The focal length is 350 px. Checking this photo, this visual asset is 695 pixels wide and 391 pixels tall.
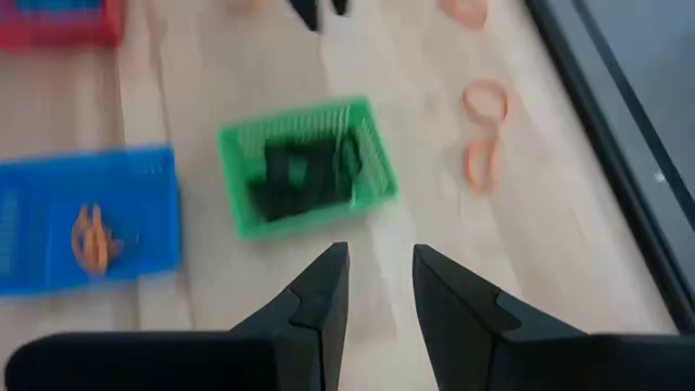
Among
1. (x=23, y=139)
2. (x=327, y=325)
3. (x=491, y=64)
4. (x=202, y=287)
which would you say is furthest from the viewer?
(x=491, y=64)

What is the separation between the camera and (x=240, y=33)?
0.430m

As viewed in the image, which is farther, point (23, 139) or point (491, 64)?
point (491, 64)

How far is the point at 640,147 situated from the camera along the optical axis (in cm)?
43.7

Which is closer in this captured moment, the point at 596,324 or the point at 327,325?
the point at 327,325

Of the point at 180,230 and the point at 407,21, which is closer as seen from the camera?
the point at 180,230

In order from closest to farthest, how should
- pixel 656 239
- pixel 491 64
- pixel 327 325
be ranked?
1. pixel 327 325
2. pixel 656 239
3. pixel 491 64

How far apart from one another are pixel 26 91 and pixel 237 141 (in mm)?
247

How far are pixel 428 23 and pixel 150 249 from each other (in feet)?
1.414

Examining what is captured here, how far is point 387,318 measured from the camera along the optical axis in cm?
35.0

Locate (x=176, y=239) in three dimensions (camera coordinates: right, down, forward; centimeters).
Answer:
(-14.6, 3.5, 29.8)

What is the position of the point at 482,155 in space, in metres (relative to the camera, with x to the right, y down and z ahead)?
(0.159, -0.050, 0.416)

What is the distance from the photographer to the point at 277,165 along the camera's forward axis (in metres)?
0.357

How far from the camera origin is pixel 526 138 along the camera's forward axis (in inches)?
16.90

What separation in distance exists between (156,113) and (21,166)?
0.424 feet

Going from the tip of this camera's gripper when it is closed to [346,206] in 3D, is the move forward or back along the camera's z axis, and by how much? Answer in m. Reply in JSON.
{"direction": "forward", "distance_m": 0.213}

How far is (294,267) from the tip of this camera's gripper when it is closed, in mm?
259

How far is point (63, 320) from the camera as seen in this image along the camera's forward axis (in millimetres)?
318

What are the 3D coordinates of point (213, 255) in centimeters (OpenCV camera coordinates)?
(-13.4, 5.8, 35.0)

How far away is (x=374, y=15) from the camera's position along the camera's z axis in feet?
1.509

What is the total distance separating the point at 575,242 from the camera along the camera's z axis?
39.6 cm

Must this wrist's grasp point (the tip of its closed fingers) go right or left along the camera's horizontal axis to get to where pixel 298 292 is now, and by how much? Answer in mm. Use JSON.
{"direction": "left", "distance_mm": 21}

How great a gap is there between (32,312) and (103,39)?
0.966ft

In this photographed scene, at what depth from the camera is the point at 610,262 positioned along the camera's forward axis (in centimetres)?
39.3

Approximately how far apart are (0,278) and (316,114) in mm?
303

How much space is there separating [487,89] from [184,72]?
0.369 meters

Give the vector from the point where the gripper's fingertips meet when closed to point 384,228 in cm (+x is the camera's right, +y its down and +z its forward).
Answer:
(2.9, 1.4, 26.8)
